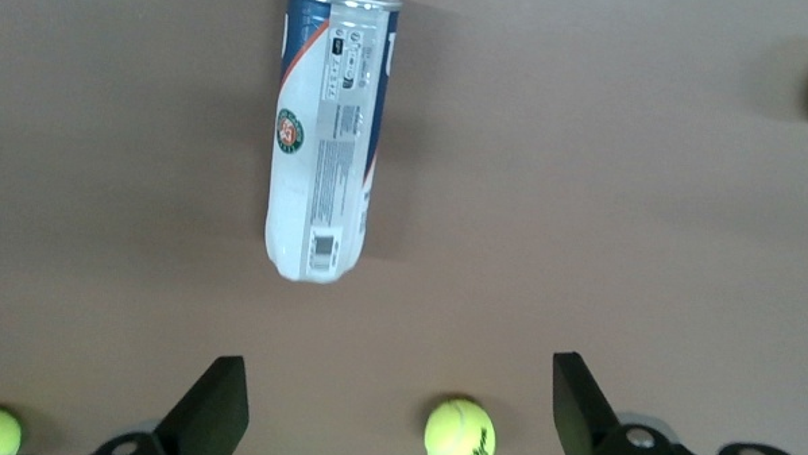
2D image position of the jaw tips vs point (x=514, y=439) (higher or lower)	higher
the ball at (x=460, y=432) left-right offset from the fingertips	4 cm to the right
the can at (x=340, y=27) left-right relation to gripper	left
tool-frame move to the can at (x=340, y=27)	4 cm to the left, 13 cm up, 17 cm forward
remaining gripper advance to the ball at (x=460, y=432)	29 cm
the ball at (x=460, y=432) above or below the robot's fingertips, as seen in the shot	below
